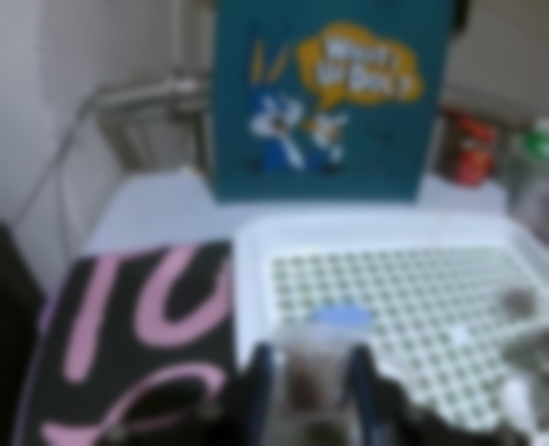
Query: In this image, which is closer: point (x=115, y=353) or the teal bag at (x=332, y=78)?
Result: Point (x=115, y=353).
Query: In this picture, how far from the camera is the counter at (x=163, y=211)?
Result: 35.7 centimetres.
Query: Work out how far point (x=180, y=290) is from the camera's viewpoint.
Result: 24.8 centimetres.
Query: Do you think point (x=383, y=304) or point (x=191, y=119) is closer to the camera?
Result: Point (x=383, y=304).
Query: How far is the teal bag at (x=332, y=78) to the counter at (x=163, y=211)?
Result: 24.2 centimetres.
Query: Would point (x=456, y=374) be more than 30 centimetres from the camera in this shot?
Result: No.
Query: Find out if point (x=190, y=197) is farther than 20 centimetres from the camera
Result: Yes.
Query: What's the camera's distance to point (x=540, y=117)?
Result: 41.9 centimetres.
